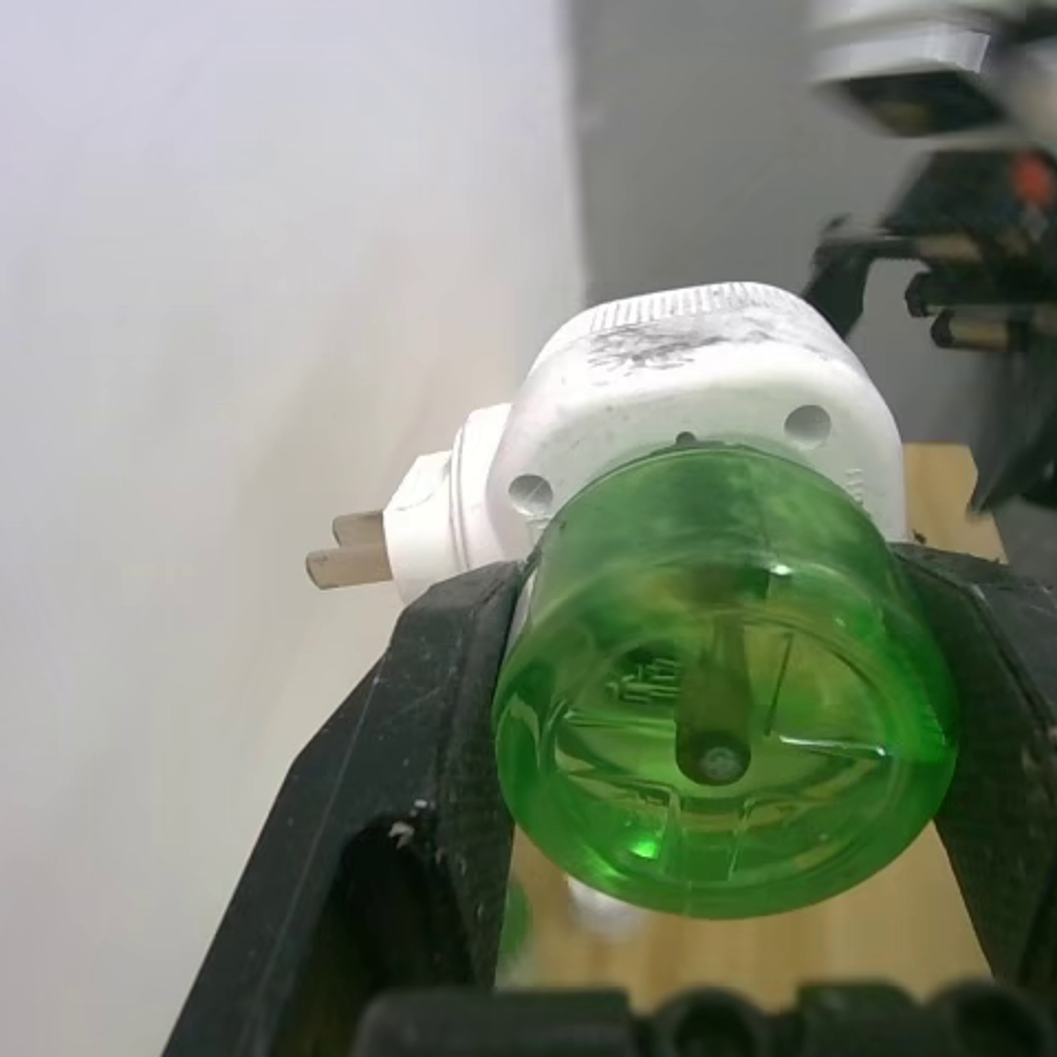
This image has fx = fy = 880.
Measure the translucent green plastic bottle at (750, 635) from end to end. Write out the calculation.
Physical size ≈ 4.7 cm
Edge pixels: (674, 909), (798, 464)
Size in pixels = √((798 - 674)² + (909 - 464)²) = 462 px
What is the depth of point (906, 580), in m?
0.08
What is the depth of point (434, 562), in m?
0.12
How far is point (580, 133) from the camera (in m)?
0.66
